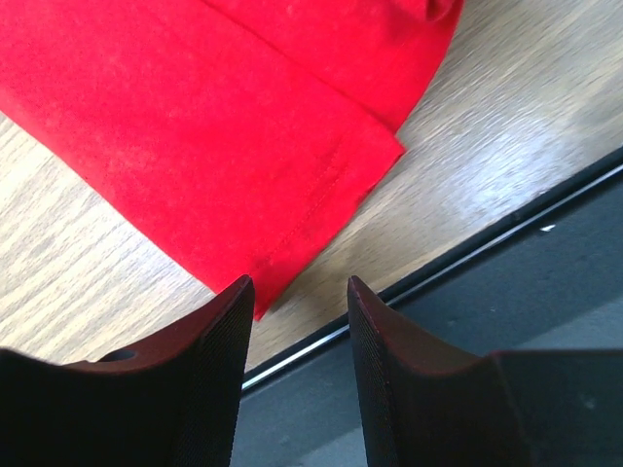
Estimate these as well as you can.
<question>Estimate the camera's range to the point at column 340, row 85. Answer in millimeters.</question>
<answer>150 millimeters.</answer>
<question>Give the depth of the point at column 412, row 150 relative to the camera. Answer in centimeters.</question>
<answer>15.2 centimeters.</answer>
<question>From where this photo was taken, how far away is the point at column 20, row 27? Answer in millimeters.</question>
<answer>167 millimeters.</answer>
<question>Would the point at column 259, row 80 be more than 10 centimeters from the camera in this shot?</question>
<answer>Yes.</answer>
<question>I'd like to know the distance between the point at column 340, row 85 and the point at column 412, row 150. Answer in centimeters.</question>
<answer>3.9 centimeters.</answer>
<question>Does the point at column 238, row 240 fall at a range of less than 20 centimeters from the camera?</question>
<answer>Yes.</answer>
